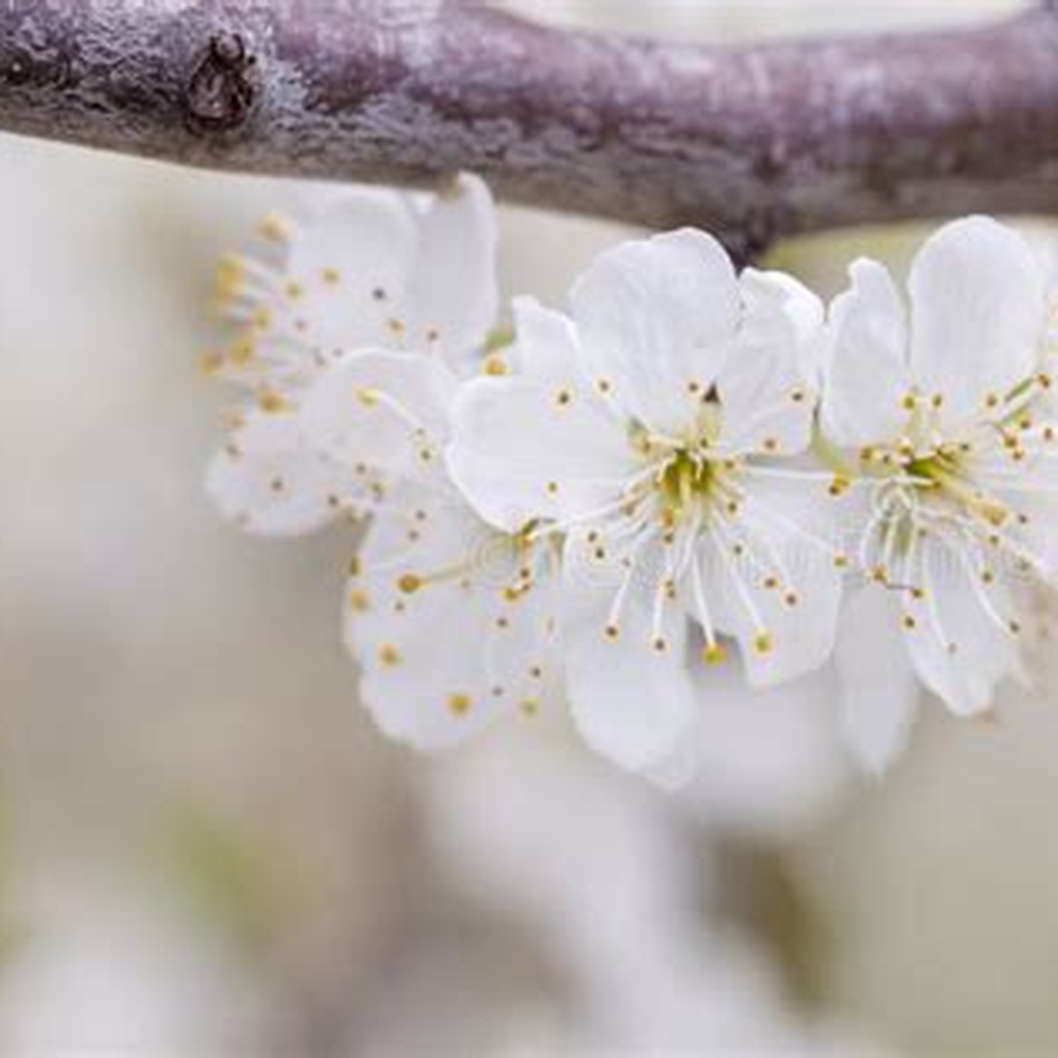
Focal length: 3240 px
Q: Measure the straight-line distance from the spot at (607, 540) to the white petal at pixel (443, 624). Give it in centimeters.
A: Roughly 1.5 cm
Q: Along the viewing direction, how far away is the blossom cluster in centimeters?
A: Roughly 15.7 cm
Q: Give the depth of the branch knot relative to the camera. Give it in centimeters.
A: Roughly 14.3 cm
